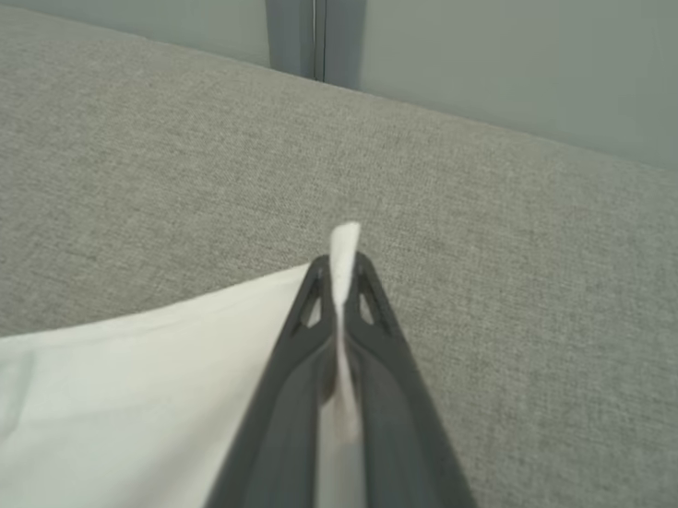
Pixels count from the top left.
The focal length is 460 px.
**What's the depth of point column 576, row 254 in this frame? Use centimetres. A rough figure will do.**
18

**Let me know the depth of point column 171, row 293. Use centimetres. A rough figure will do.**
15

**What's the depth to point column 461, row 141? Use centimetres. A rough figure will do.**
21

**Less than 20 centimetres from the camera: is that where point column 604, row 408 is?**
yes

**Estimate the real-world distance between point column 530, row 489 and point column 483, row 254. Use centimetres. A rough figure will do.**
8

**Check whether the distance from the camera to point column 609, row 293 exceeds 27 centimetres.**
no

